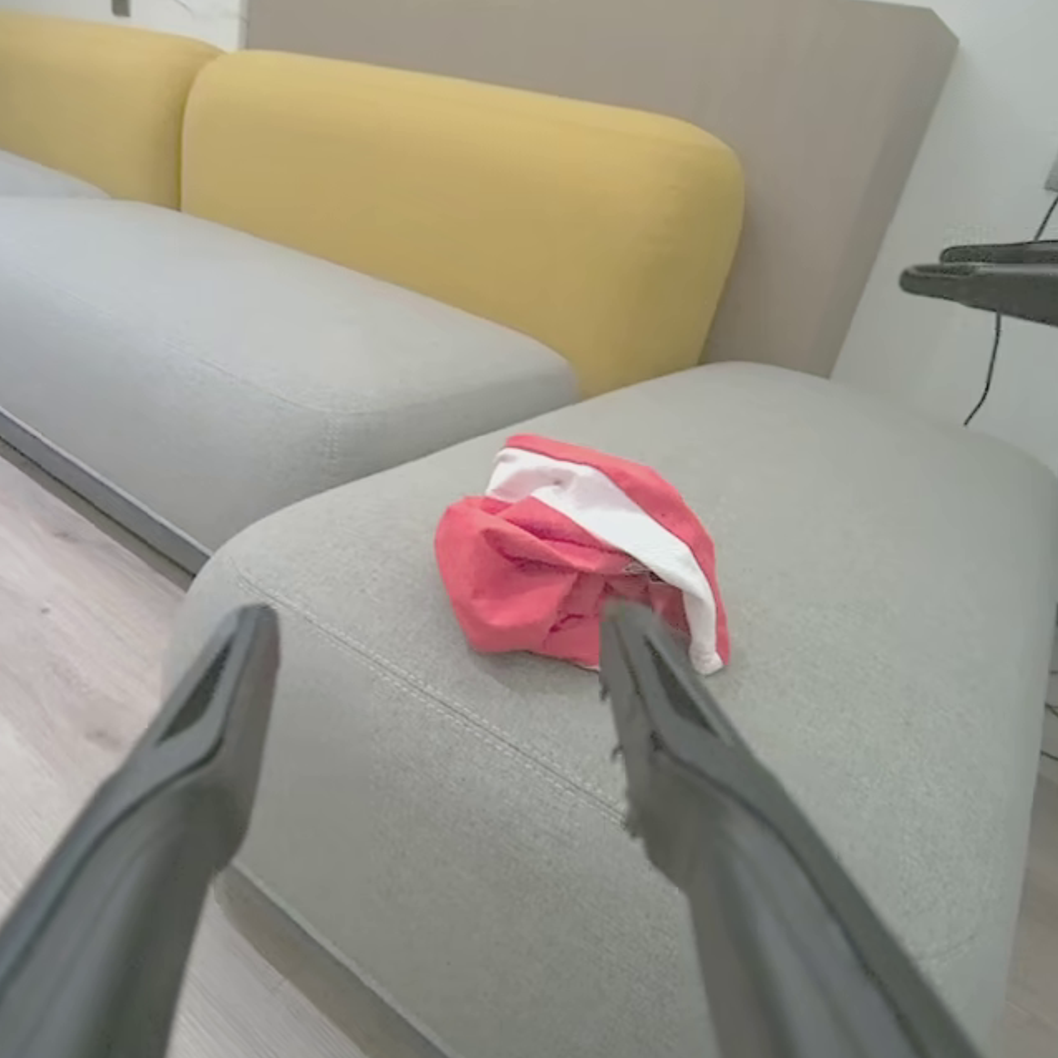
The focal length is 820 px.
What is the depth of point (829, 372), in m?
1.507
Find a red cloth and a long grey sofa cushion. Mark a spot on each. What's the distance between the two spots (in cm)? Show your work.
Red cloth: pixel (579, 536), depth ≈ 45.5 cm
Long grey sofa cushion: pixel (226, 375), depth ≈ 93.6 cm
Gap in the image plane ≈ 38.1 cm
Depth gap = 93.6 − 45.5 = 48.1 cm
Total distance = √(gap in the image plane² + depth gap²) = √(38.1² + 48.1²) = 61.4 cm
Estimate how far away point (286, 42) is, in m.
1.904
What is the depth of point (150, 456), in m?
1.023
